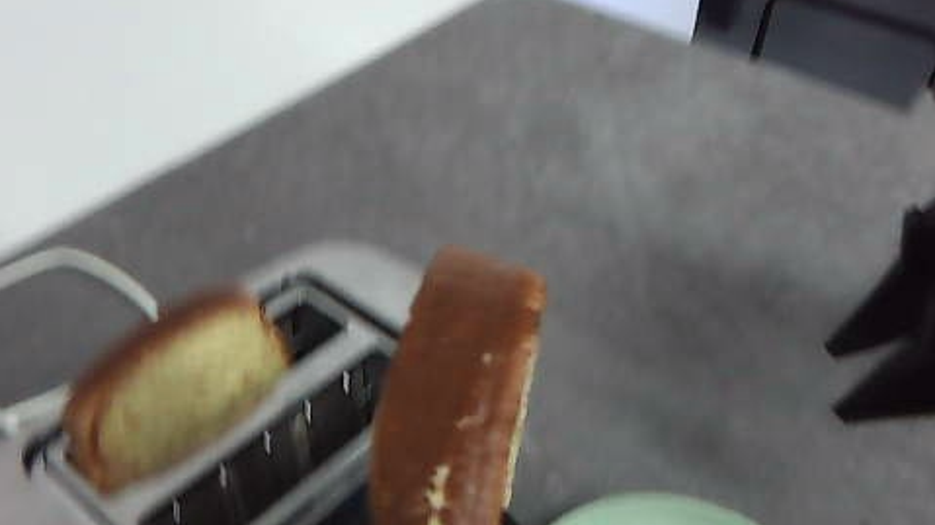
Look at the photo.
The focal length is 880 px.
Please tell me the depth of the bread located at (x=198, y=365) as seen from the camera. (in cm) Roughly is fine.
39cm.
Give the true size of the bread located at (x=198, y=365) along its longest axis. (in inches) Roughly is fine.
4in.
